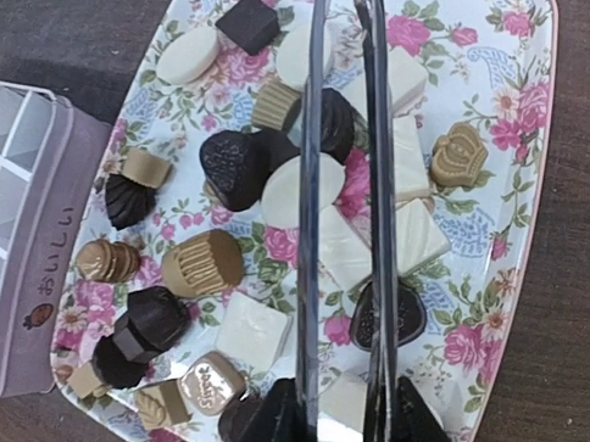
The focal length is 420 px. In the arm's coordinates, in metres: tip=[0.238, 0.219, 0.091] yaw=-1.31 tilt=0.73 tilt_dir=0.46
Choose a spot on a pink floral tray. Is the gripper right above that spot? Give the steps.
Pink floral tray: at (474, 15)
Spot straight below the gripper: (376, 353)
Offset right in the image ~ 0.061 m
Offset up in the image ~ 0.163 m
Image right, in the arm's axes = (cos(yaw), sin(yaw)) = (cos(-1.31), sin(-1.31)) = (0.258, -0.966)
Image up, in the arm's axes = (-sin(yaw), cos(yaw)) = (0.966, 0.258)
Move = offset right * image right + offset up * image up = 0.061 * (0.258, -0.966) + 0.163 * (0.966, 0.258) = (0.173, -0.017) m
New position = tip + move = (0.238, 0.219) + (0.173, -0.017) = (0.411, 0.202) m
Distance to move = sqrt(0.173**2 + (-0.017)**2) = 0.174 m
Lined up (within 0.02 m)? 0.174 >= 0.02, so no
